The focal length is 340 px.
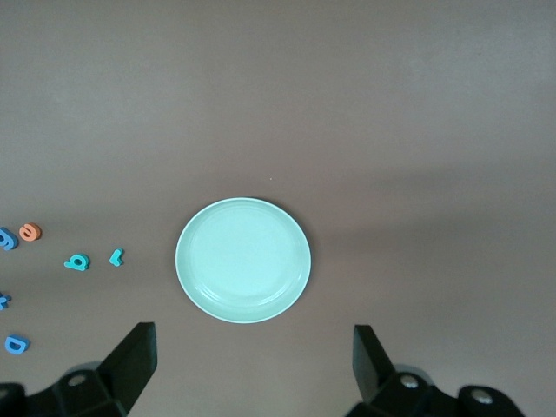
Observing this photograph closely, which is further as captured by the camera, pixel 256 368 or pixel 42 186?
pixel 256 368

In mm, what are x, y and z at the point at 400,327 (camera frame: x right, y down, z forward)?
(198, 193, 549)

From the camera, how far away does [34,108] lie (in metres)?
0.47

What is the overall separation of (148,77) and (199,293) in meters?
0.32

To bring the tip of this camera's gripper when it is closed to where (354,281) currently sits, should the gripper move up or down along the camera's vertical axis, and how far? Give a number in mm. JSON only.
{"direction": "down", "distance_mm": 54}

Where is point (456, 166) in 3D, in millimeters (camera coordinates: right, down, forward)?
(258, -64, 488)

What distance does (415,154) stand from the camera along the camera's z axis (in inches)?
19.04

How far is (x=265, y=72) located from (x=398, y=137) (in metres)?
0.21

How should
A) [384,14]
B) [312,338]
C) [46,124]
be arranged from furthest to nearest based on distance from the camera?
[312,338]
[46,124]
[384,14]

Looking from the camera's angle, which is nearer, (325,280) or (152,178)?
(152,178)

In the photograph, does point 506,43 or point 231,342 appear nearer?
point 506,43

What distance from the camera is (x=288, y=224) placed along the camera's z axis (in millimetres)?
495

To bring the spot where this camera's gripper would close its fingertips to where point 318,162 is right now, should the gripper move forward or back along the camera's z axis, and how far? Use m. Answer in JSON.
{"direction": "forward", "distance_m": 0.322}

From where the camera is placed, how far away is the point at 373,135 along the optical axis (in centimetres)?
47.7

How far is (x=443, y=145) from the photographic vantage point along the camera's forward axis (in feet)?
1.58

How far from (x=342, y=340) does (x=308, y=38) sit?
1.522ft

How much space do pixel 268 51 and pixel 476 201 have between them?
0.37 meters

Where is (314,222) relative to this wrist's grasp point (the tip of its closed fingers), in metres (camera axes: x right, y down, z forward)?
(0.062, -0.040, 0.343)

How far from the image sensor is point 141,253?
1.696 feet

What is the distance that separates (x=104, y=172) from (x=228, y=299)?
10.41 inches

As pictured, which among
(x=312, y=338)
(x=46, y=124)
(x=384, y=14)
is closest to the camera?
(x=384, y=14)

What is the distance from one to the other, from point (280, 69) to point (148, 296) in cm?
39.9

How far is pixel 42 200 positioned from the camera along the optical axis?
0.50m

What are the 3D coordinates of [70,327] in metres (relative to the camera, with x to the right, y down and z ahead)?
(-0.344, 0.194, 0.547)

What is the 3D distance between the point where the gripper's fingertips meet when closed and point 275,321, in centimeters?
40.2

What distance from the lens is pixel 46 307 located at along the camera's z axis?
538 millimetres

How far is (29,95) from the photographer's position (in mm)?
461
